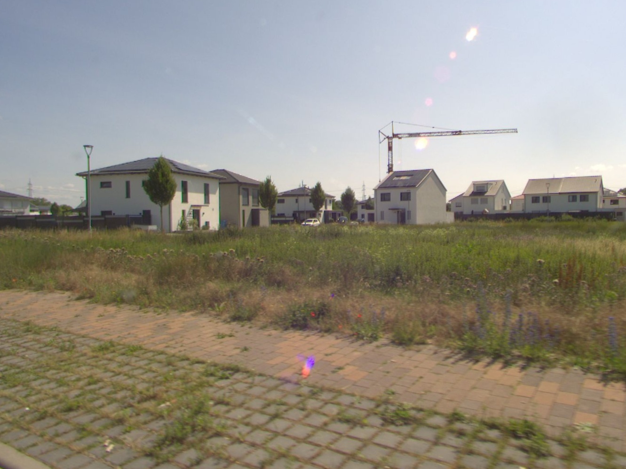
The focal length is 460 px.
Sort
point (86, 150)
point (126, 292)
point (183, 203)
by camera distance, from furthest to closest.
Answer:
1. point (183, 203)
2. point (86, 150)
3. point (126, 292)

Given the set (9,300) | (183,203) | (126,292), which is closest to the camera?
(126,292)

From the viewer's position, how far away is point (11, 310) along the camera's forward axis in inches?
324

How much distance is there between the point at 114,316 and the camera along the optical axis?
7.41m

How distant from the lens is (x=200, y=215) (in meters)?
53.7

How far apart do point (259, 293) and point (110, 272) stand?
430cm

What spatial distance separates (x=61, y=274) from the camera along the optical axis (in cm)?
1081

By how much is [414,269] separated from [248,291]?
6.29m

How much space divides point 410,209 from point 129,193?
4049cm

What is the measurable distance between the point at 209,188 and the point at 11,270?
44.3m

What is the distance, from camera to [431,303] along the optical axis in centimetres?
624

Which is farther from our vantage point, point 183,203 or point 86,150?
point 183,203

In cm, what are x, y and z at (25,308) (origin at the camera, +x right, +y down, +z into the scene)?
(-475, 119, 828)

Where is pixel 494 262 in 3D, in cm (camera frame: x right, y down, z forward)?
(563, 84, 1381)

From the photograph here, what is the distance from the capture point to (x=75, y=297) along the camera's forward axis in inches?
364

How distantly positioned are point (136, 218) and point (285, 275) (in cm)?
4220

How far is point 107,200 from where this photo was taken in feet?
170

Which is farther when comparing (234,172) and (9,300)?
(234,172)

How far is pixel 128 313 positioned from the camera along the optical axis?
7.55 m

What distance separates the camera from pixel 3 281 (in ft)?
36.9

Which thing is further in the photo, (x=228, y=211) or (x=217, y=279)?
(x=228, y=211)

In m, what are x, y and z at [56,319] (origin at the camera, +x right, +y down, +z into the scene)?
(-3.76, 1.21, 7.32)

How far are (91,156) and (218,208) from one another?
2960 cm
